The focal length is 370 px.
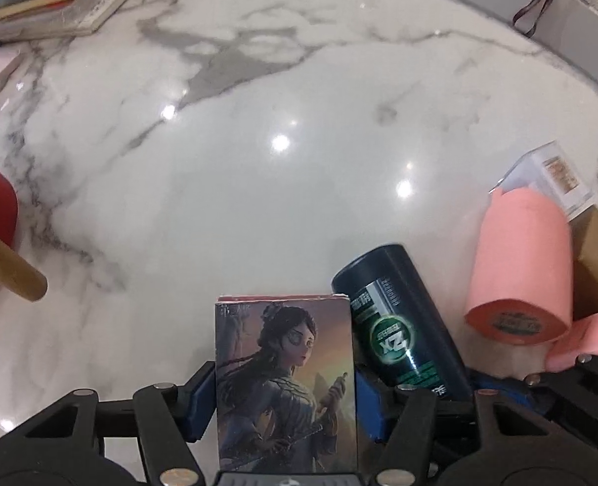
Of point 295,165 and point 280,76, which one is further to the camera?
point 280,76

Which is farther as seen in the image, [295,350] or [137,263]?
[137,263]

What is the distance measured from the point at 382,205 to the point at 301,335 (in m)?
0.110

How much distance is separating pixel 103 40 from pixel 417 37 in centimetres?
29.2

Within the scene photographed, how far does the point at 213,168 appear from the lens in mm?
214

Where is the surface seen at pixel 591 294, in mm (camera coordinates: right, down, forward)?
(184, 26, 176)

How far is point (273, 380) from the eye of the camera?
0.420 ft

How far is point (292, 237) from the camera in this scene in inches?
7.90

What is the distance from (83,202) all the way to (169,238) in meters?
0.065

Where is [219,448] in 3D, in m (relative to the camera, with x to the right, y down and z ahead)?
(-0.029, 0.074, 0.117)

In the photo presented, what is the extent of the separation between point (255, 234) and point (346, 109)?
0.382 feet

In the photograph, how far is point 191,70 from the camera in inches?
9.86

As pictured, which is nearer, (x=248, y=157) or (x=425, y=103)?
(x=248, y=157)

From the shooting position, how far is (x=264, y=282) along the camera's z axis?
0.619ft

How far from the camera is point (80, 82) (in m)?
0.241

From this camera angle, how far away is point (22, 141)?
213mm

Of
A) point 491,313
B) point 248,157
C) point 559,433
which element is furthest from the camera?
point 248,157

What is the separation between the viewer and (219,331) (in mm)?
135

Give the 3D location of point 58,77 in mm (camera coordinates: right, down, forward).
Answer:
(-203, -149, 244)

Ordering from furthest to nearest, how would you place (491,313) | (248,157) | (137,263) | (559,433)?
(248,157) > (137,263) > (491,313) > (559,433)

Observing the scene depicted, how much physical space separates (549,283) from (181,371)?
0.185 m

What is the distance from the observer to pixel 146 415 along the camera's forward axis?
78 millimetres

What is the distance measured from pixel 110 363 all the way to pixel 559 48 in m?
1.858
